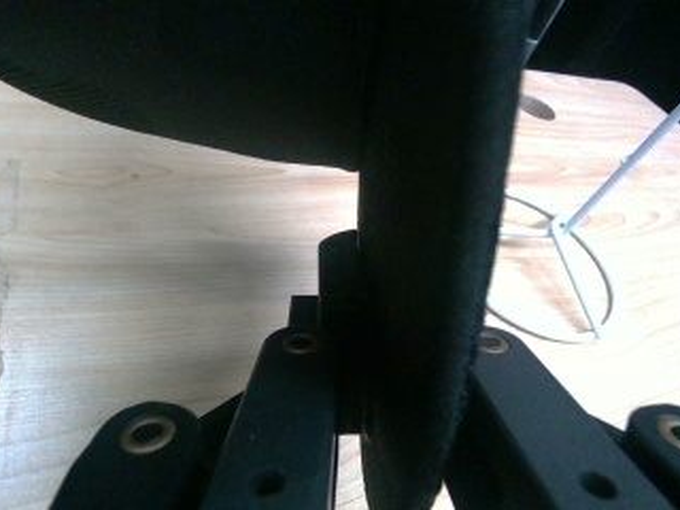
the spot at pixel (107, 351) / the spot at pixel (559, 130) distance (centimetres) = 46.4
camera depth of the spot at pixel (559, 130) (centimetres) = 47.8
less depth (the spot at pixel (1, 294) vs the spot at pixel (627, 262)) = spot at pixel (1, 294)
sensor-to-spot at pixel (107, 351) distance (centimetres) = 19.4
